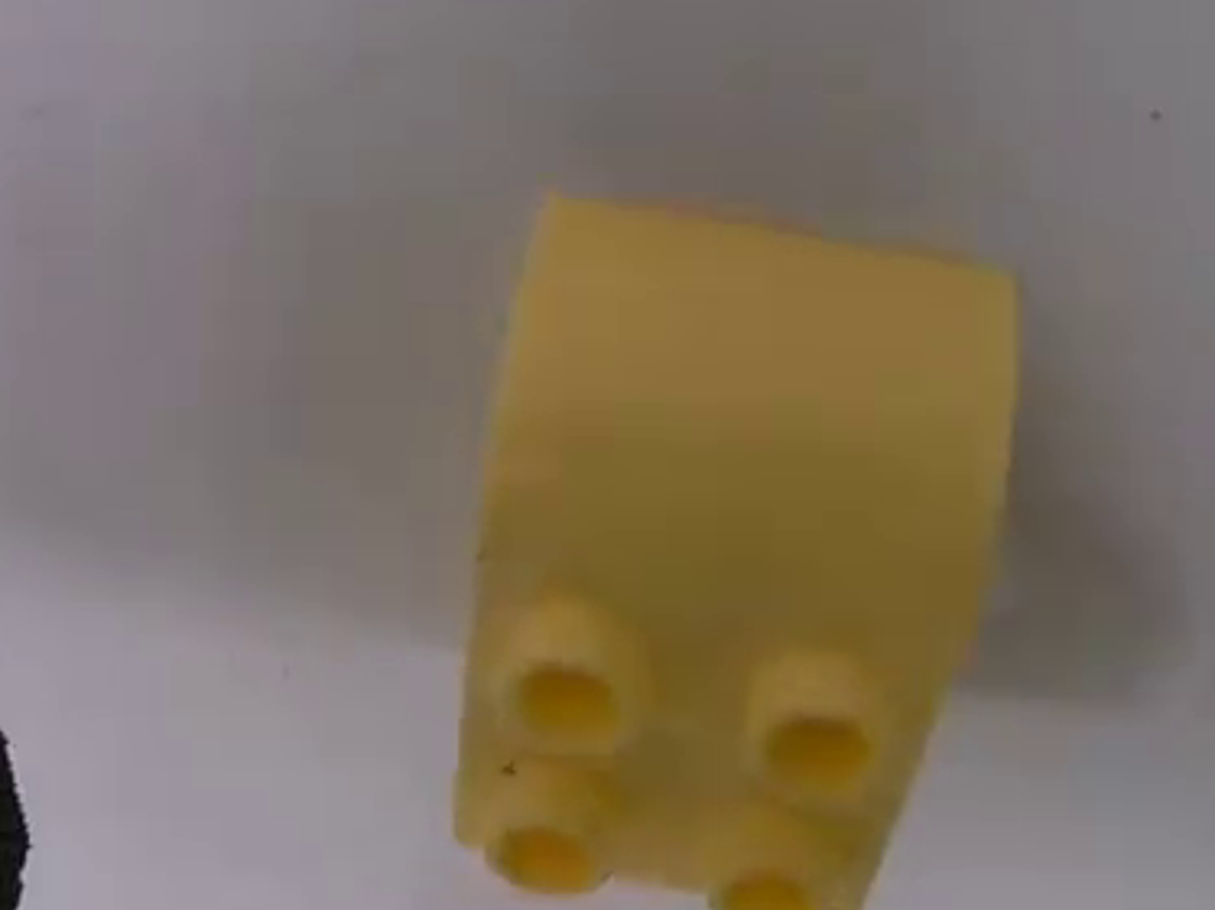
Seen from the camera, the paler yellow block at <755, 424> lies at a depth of 8 cm.
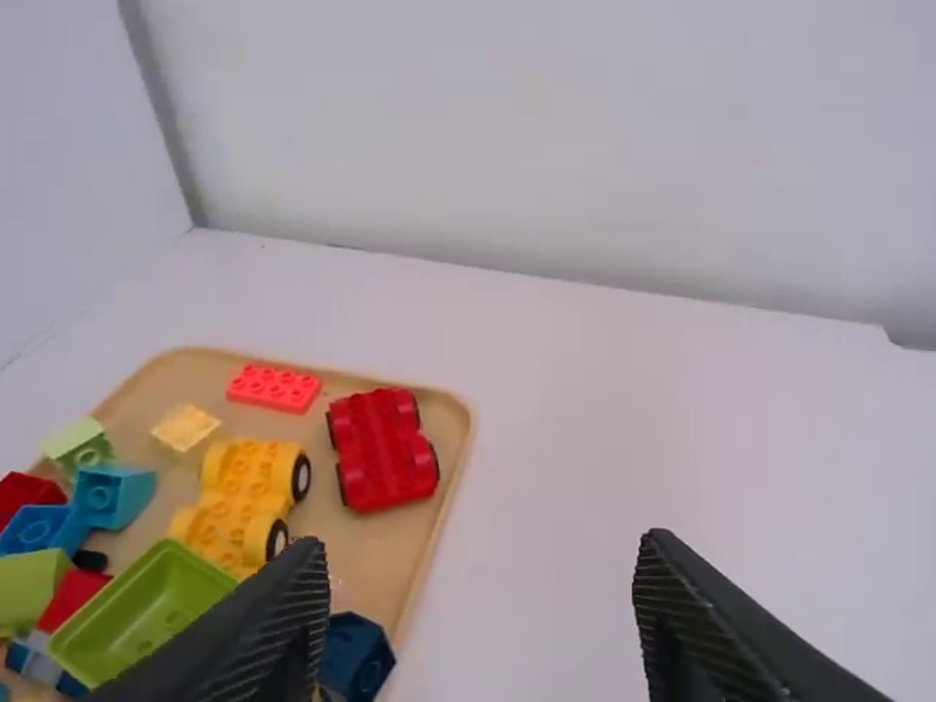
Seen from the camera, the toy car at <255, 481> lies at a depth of 34 cm.
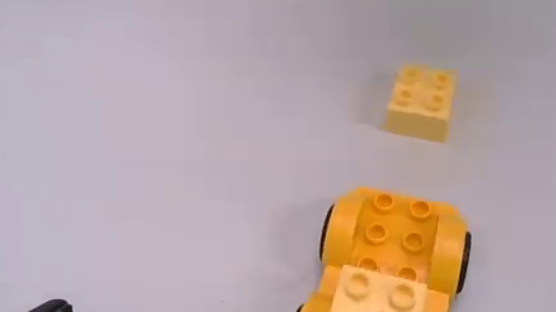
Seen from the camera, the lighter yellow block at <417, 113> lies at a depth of 26 cm.
